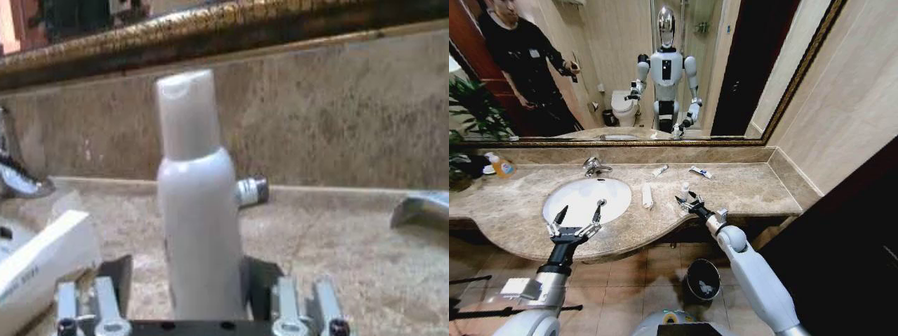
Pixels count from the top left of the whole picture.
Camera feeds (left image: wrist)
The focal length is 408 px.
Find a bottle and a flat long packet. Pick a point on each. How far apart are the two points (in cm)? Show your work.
Bottle: pixel (196, 197), depth ≈ 19.3 cm
Flat long packet: pixel (14, 291), depth ≈ 31.1 cm
Gap across the image ≈ 14.7 cm
Depth gap = 31.1 - 19.3 = 11.8 cm
Straight-line distance = √(gap across the image² + depth gap²) = √(14.7² + 11.8²) = 18.9 cm
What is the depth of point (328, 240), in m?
0.365
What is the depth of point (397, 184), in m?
0.425
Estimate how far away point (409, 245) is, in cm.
33.2
